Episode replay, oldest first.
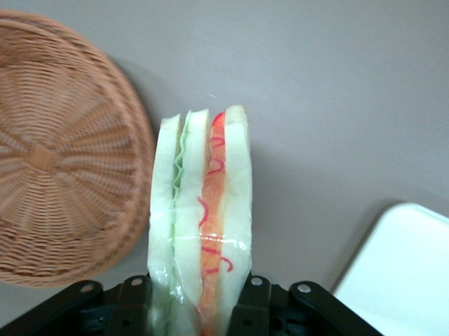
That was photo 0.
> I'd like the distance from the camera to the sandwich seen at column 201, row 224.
Maybe 113 millimetres.
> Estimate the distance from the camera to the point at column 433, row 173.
Maybe 318 millimetres.
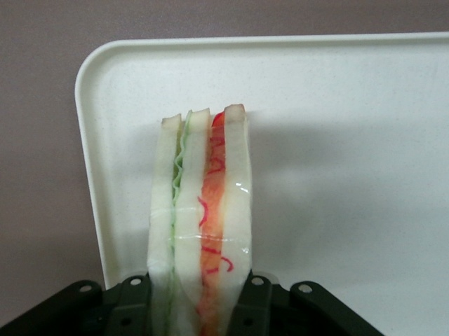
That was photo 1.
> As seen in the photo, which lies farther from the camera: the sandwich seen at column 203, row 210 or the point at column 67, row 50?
The point at column 67, row 50, by depth.
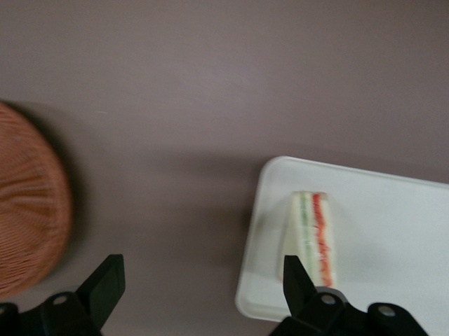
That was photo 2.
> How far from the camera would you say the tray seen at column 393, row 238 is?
About 413 millimetres.
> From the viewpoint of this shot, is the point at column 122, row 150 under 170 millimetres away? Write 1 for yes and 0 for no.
0
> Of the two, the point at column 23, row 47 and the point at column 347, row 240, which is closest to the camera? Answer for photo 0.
That would be the point at column 23, row 47.
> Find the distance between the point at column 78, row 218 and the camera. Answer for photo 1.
Looks like 204 millimetres.
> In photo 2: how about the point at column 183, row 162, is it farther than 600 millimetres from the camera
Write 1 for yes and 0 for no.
0
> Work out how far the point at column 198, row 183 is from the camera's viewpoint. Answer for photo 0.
The depth is 121 millimetres.
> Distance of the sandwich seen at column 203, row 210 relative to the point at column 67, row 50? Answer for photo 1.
Best guess: 145 millimetres.
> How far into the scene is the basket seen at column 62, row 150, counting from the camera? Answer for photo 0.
It's roughly 318 millimetres from the lens.
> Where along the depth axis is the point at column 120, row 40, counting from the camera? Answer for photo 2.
It's roughly 365 millimetres from the lens.
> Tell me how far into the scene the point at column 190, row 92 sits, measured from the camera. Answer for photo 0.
Its depth is about 313 millimetres.
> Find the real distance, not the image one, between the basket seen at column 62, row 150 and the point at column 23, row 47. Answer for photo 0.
Estimated: 112 millimetres.
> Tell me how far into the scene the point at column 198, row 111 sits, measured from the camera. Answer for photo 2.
About 383 millimetres from the camera.
